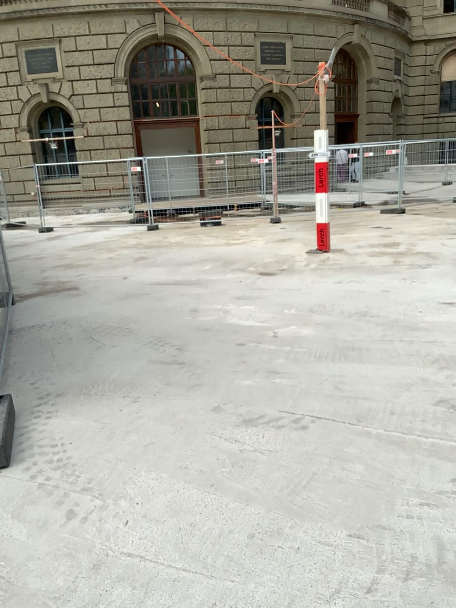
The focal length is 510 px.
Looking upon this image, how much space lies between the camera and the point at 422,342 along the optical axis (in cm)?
416

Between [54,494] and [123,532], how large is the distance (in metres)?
0.47

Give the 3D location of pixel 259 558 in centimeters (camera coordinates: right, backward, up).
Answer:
(11, -194, -98)

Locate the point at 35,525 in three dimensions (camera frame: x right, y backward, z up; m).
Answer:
(-0.84, -2.19, -0.96)

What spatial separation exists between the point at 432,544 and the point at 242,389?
1.66 metres

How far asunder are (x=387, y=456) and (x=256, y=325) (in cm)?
241

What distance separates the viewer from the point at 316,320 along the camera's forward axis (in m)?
4.90

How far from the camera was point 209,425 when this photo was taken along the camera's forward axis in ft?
9.73

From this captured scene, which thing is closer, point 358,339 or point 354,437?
point 354,437

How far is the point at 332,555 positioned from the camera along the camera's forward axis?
1.93 metres

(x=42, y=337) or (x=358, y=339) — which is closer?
(x=358, y=339)

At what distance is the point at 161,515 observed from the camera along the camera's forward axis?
2.21 metres

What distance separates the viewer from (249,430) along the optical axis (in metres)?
2.89

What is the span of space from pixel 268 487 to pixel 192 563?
55 centimetres

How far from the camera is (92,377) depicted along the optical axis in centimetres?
375

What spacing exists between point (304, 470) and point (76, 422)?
1.41 metres

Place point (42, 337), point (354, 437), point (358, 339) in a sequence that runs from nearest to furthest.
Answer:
point (354, 437) → point (358, 339) → point (42, 337)

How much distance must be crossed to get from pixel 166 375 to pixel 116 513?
5.11ft

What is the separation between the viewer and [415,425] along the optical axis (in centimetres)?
283

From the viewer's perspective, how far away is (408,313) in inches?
195

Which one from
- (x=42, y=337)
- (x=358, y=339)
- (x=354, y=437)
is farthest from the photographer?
(x=42, y=337)

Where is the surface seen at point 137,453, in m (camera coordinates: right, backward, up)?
(-0.48, -2.69, -0.80)
